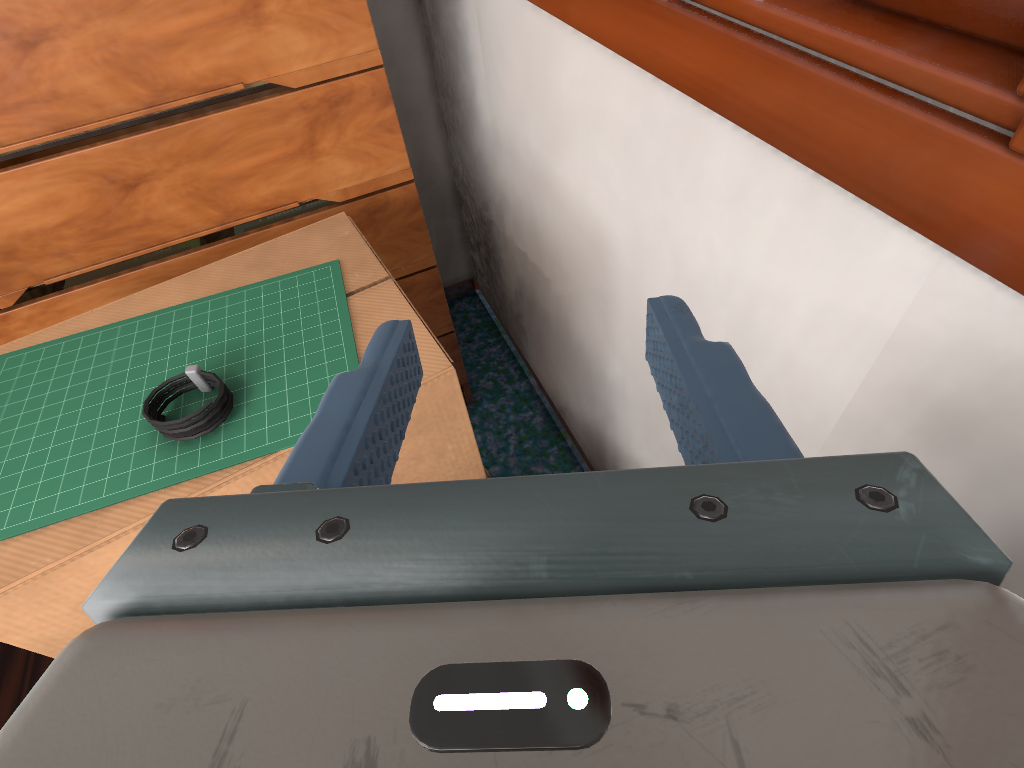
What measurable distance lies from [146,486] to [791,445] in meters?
0.616

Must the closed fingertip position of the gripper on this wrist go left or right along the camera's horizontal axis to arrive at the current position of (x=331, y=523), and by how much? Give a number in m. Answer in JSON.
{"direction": "left", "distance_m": 0.030}

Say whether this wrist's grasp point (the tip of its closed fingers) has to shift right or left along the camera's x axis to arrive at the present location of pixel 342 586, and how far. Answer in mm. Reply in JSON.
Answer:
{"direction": "left", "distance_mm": 26}

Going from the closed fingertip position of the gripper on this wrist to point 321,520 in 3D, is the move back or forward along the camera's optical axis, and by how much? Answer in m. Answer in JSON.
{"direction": "back", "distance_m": 0.088}

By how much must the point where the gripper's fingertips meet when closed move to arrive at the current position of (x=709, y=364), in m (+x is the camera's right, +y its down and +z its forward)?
(0.039, 0.010, -0.043)

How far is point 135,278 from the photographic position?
976 millimetres

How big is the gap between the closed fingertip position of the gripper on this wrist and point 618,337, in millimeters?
781

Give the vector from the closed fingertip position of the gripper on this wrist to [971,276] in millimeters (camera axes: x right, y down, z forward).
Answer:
(291, -55, 182)

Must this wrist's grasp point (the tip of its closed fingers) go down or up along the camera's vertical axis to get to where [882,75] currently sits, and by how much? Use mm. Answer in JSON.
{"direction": "up", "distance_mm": 186}

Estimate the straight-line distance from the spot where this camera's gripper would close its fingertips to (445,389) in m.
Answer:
0.466

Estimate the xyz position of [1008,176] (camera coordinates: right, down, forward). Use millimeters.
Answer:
(270, -113, 291)

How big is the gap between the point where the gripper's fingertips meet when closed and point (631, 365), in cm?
77.7

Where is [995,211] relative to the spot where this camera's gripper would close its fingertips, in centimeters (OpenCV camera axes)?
(26.8, -8.3, 14.0)

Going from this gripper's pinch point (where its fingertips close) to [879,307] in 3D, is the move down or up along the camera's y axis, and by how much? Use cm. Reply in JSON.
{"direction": "up", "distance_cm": 4.6}

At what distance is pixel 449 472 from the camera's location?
2.422ft

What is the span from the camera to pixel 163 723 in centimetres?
5.3

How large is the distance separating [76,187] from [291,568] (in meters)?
1.071

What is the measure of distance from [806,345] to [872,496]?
0.500 meters

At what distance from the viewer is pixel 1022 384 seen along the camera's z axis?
1.119 ft

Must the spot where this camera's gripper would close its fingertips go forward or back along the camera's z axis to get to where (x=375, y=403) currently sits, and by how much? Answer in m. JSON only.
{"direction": "back", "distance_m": 0.039}
